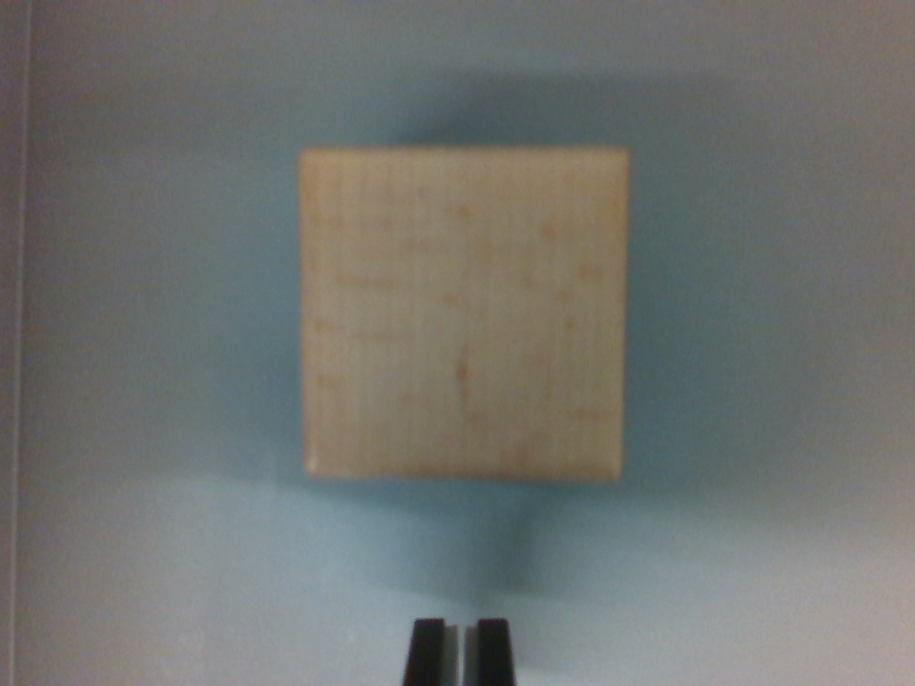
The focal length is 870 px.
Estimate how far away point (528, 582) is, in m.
0.16
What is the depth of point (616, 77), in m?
0.15
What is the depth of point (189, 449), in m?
0.16
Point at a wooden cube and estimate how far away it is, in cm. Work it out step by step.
Location: (465, 267)
Edge pixels: (463, 149), (463, 476)
Apparent span = 476 - 149 = 327 px
True span ≈ 4.3 cm
Distance from the camera = focal length · true span / apparent span = 870 · 4.3 / 327 = 11.4 cm
